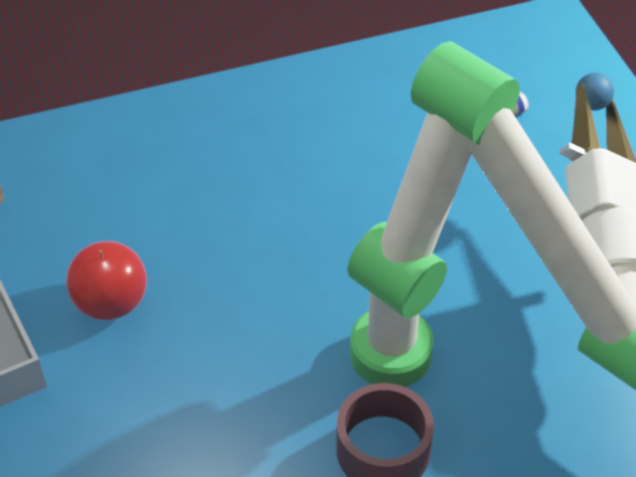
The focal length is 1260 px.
Could you estimate how far the ball at pixel (597, 89) is from the camera?
1: 2.24 m
2: 0.75 m
3: 1.30 m
=> 3
Tell me which of the spot at (136, 268) and the spot at (554, 231) is more distant from the lens.
1: the spot at (136, 268)
2: the spot at (554, 231)
=> 1
What's the as-the-crow-flies distance from the spot at (136, 268) to the ball at pixel (597, 89)?
1: 1.98 m
2: 0.26 m
3: 0.51 m
4: 1.00 m
=> 3
How far away from the viewer does the spot at (612, 152) sit?
1: 0.65 m
2: 1.30 m
=> 2
does the spot at (376, 474) sit further than 1.6 m away from the lens
1: No
2: Yes
=> 1
What's the 3D distance the spot at (89, 281) to the spot at (376, 474)?
1: 0.35 m
2: 0.23 m
=> 1
How far back from the lens is the spot at (598, 361)?
1: 0.64 m
2: 1.17 m
3: 0.35 m
=> 2
